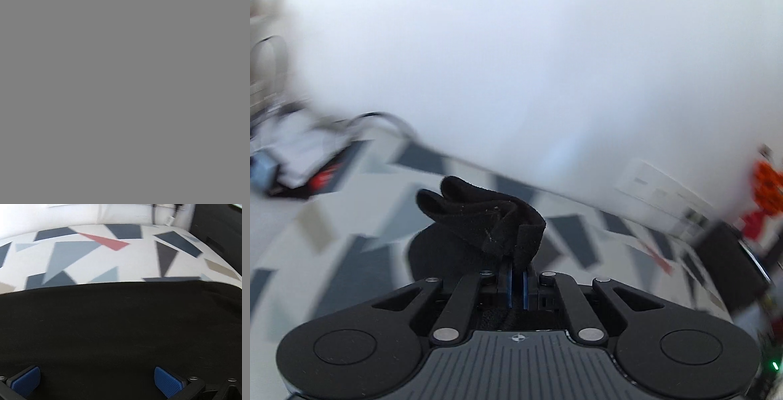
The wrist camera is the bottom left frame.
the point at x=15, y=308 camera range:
19.1 cm
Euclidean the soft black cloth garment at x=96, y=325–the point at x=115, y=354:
4.0 cm
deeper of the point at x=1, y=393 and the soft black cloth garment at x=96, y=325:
the soft black cloth garment at x=96, y=325
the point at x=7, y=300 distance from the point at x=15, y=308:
2.4 cm
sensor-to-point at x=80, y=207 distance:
41.3 cm
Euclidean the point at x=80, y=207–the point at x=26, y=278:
27.2 cm
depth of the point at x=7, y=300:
20.0 cm
